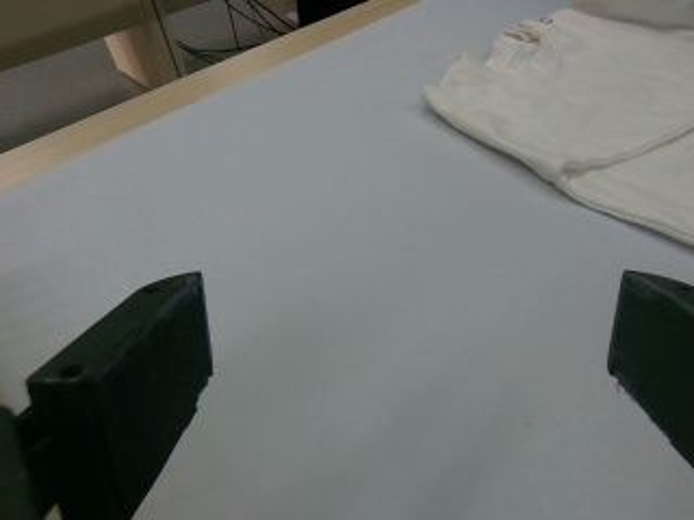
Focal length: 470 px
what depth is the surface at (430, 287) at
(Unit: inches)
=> approximately 9.7 in
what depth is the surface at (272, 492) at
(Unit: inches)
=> approximately 7.3 in
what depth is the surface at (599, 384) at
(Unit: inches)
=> approximately 7.9 in
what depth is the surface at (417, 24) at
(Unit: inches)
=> approximately 19.1 in
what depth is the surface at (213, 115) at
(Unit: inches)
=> approximately 15.4 in
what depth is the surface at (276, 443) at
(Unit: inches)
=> approximately 7.8 in
